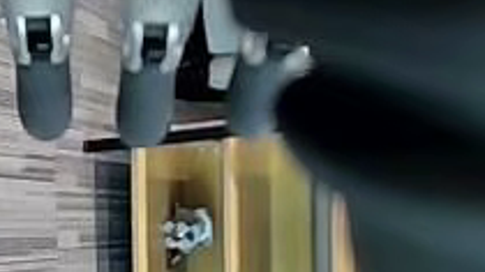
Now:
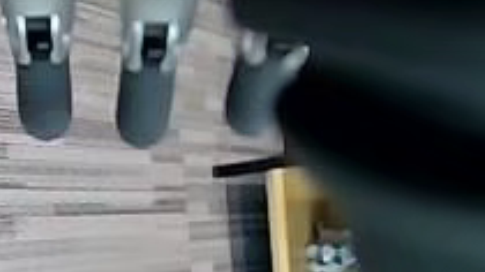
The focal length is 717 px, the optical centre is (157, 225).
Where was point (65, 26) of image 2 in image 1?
on the gripper
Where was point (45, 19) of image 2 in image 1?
on the gripper
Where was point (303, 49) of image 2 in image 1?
on the gripper
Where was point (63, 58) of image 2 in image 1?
on the gripper
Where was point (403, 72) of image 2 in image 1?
on the gripper
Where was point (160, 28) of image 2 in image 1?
on the gripper
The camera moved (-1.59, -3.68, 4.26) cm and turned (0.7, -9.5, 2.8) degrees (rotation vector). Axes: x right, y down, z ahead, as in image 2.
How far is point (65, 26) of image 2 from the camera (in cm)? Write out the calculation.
Same point in image 1: it moves with the camera, so can't triangulate
Depth ≈ 15.1 cm
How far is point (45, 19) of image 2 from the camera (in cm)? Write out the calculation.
Same point in image 1: it moves with the camera, so can't triangulate
Depth ≈ 14.7 cm
